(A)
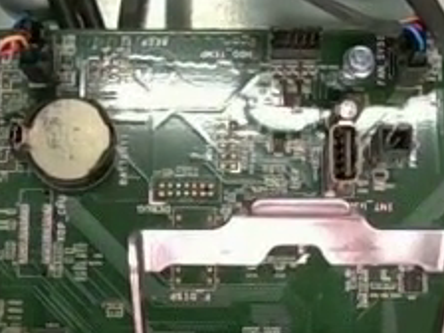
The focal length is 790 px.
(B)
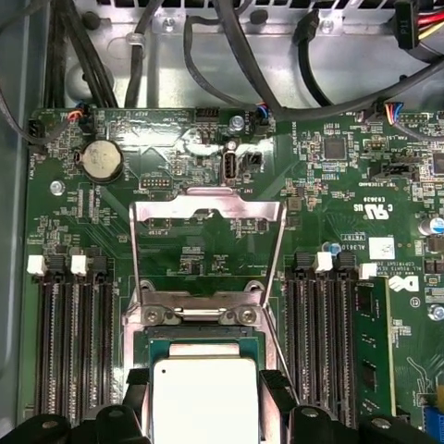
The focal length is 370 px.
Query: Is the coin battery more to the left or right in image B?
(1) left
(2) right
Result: 1
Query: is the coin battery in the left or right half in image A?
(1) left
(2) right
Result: 1
